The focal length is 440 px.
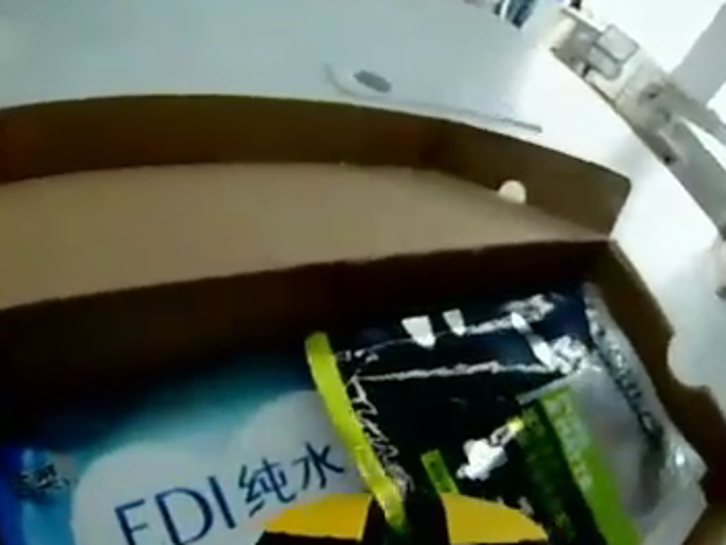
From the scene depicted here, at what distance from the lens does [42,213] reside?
0.137 metres

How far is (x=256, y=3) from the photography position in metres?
0.473

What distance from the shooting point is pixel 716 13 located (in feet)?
8.896

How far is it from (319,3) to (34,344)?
0.605 m

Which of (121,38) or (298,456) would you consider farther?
(121,38)

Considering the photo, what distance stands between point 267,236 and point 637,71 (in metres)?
4.945

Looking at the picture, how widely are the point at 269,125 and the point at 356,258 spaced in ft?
0.498

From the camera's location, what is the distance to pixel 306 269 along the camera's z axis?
12.3cm

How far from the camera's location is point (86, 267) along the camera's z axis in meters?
0.102

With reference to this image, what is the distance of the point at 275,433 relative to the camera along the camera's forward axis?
13.0 centimetres

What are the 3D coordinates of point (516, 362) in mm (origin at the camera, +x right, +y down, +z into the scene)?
(58, 34, 157)

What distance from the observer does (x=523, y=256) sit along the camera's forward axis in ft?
0.573

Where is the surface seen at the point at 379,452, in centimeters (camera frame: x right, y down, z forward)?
(0.4, 5.3, 12.3)

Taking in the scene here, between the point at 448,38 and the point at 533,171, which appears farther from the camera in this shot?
the point at 448,38

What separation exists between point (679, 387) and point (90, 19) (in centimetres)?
56.8

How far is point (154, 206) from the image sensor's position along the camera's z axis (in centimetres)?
15.4

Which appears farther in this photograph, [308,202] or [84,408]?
[308,202]

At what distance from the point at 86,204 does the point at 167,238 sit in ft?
0.187

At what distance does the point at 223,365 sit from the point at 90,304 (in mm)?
54

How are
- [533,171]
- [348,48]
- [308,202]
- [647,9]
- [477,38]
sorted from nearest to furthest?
[308,202]
[533,171]
[348,48]
[477,38]
[647,9]

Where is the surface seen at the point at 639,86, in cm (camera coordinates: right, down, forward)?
(280.1, -198.1, 360.5)

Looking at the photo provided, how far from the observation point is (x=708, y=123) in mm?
3093

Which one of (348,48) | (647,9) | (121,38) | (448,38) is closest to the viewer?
(121,38)
